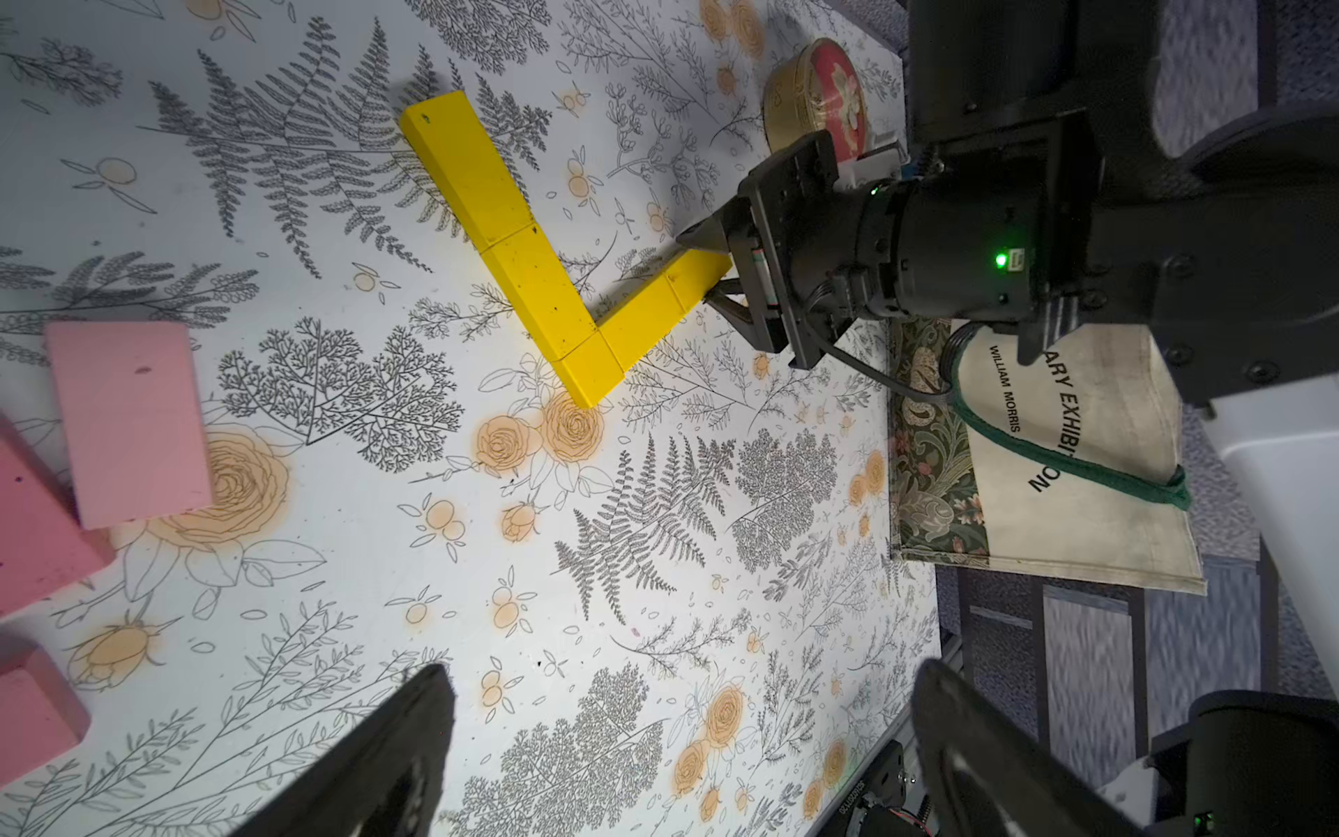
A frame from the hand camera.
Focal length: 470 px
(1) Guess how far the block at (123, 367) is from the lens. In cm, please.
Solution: About 15 cm.
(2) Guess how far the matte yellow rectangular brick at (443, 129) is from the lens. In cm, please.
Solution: About 21 cm.
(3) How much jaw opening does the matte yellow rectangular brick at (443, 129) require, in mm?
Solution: My estimate is 31 mm.
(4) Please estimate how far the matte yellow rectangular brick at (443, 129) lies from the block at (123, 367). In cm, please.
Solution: Close to 14 cm.
